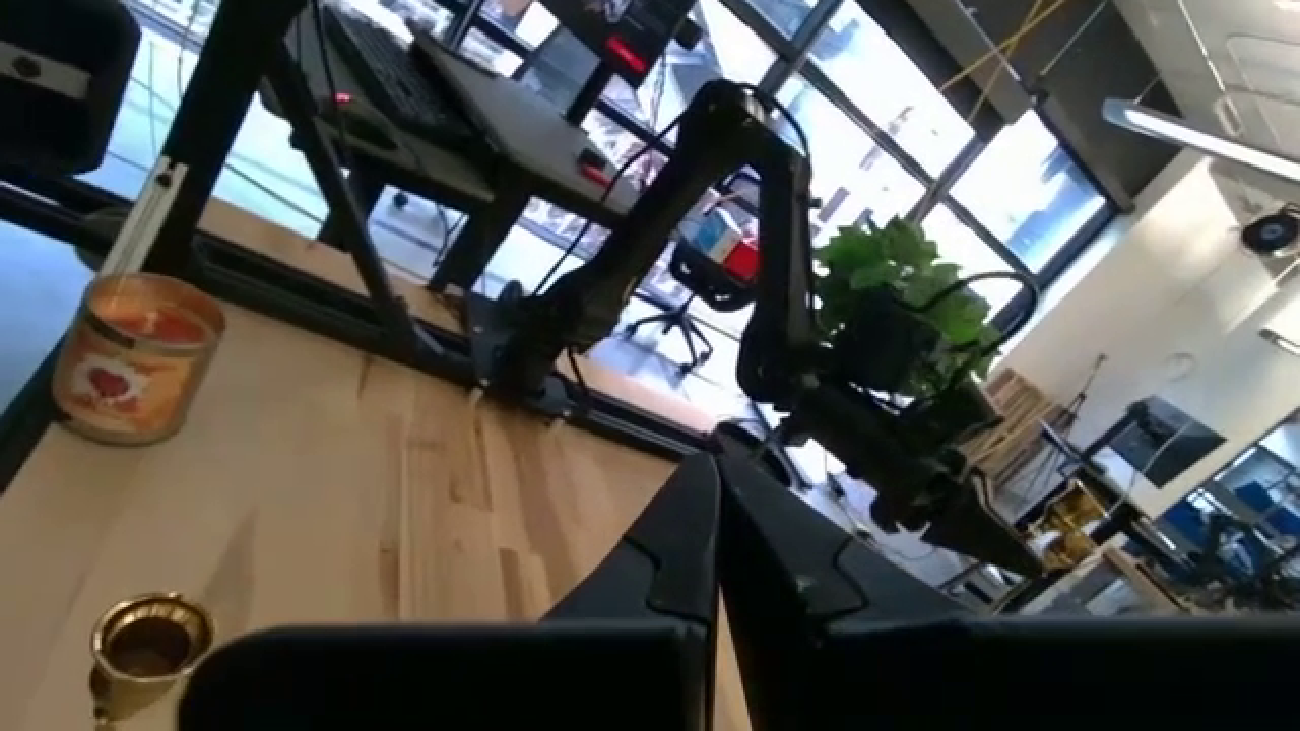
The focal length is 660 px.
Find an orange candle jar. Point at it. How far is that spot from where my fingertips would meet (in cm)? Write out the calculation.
Where the fingertips would meet: pixel (726, 476), depth ≈ 10.9 cm
Orange candle jar: pixel (147, 331), depth ≈ 42.1 cm
Forward = object depth - fingertip depth = 42.1 - 10.9 = 31.2 cm
Right of the fingertips ≈ -34.5 cm
Down from the fingertips ≈ -4.0 cm
Distance = sqrt(forward^2 + right^2 + down^2) = sqrt(31.2^2 + (-34.5)^2 + (-4.0)^2) = 46.7 cm
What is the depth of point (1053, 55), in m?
3.86
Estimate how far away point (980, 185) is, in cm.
433.6
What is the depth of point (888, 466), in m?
0.50
